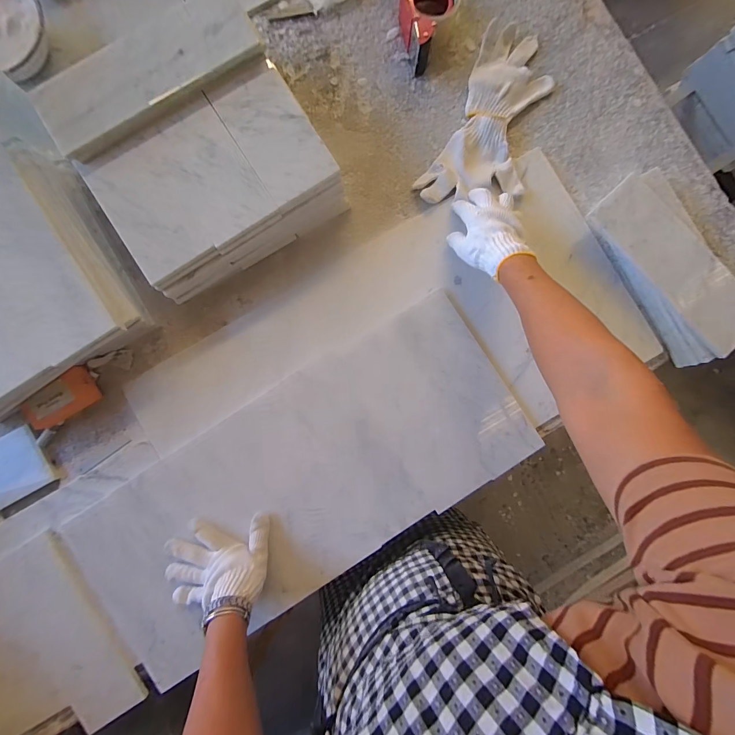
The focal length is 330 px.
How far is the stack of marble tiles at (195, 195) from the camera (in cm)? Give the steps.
Endpoints: (120, 240), (315, 129)
Real size ~ 33.1 cm
Size in pixels = sqrt((315 - 120)**2 + (240 - 129)**2) = 224 px
Distance from the camera = focal length * real size / size in pixels = 330 * 33.1 / 224 = 48.8 cm
